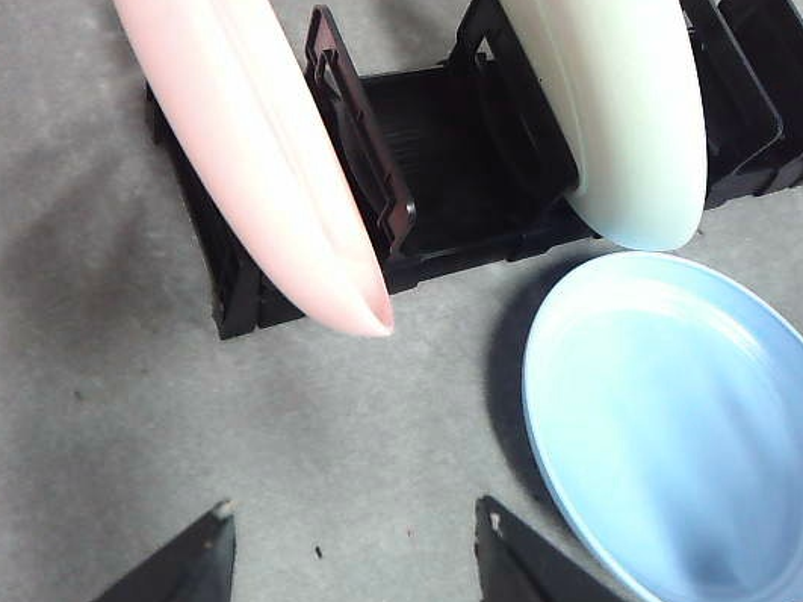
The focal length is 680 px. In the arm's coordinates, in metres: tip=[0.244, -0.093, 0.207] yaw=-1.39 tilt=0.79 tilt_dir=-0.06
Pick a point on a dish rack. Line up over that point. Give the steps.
Dish rack: pixel (452, 150)
Going straight down, the gripper lands at: (260, 598)
Error right in the picture ≈ 0.091 m
Error up in the picture ≈ 0.231 m
Picture right, in the arm's axes = (cos(yaw), sin(yaw)) = (cos(-1.39), sin(-1.39)) = (0.180, -0.984)
Picture up, in the arm's axes = (-sin(yaw), cos(yaw)) = (0.984, 0.180)
Move = error right * picture right + error up * picture up = 0.091 * (0.180, -0.984) + 0.231 * (0.984, 0.180) = (0.244, -0.048) m
New position = tip + move = (0.244, -0.093) + (0.244, -0.048) = (0.488, -0.141) m
Length of the move = sqrt(0.244^2 + (-0.048)^2) = 0.249 m
Lined up to begin with (within 0.02 m)? 0.249 >= 0.02, so no
